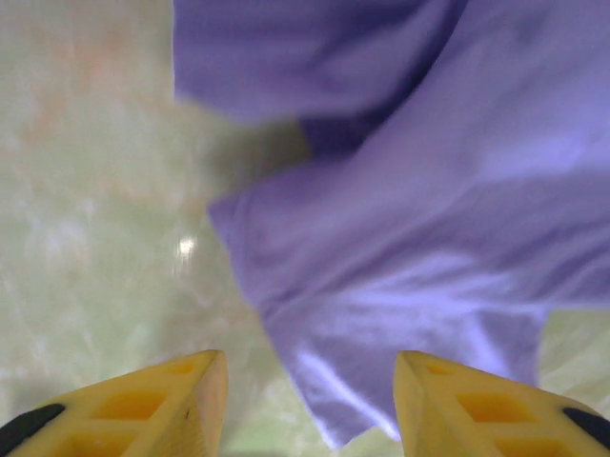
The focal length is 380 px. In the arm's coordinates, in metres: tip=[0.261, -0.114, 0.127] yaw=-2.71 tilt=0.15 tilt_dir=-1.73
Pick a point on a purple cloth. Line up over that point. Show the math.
Purple cloth: pixel (445, 219)
Going straight down, the gripper lands at: (292, 203)
Offset right in the picture: about 0.087 m
Offset up in the picture: about -0.012 m
Picture right, in the arm's axes = (cos(yaw), sin(yaw)) = (cos(-2.71), sin(-2.71)) = (-0.908, -0.418)
Picture up, in the arm's axes = (-sin(yaw), cos(yaw)) = (0.418, -0.908)
Move = offset right * picture right + offset up * picture up = 0.087 * (-0.908, -0.418) + (-0.012) * (0.418, -0.908) = (-0.084, -0.025) m
New position = tip + move = (0.261, -0.114) + (-0.084, -0.025) = (0.177, -0.139) m
Length of the move = sqrt((-0.084)^2 + (-0.025)^2) = 0.088 m
Lined up before the move (within 0.02 m)? 0.088 >= 0.02, so no
